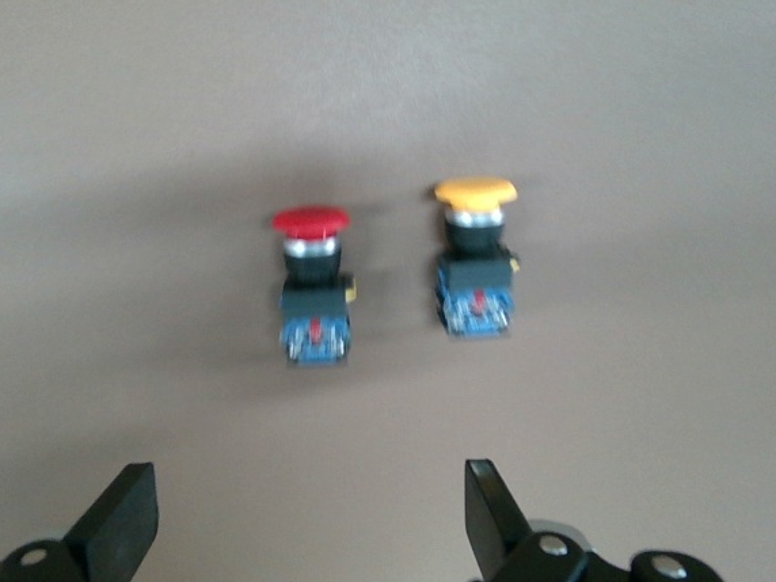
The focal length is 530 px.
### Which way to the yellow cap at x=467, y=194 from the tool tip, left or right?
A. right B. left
A

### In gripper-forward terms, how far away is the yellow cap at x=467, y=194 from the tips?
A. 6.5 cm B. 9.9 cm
B

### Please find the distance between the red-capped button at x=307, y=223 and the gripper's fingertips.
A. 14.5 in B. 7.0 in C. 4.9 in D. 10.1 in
C

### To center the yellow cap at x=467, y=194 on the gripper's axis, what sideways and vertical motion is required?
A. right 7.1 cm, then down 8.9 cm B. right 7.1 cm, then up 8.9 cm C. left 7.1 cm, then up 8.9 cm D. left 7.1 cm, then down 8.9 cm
B

